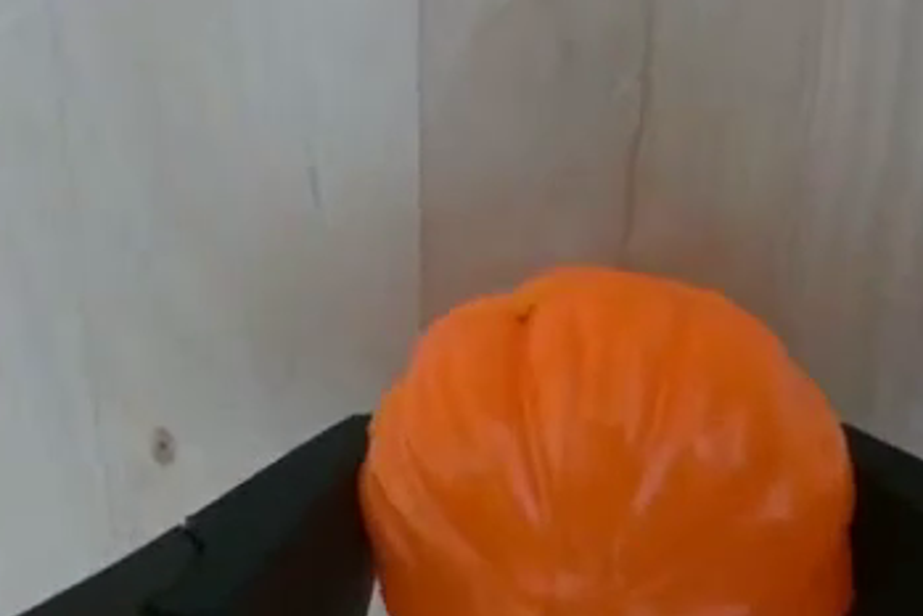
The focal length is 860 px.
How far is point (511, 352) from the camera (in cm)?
8.2
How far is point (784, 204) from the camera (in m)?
0.102
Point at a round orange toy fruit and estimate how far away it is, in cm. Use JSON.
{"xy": [609, 479], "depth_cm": 7.6}
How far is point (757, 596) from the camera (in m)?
0.077
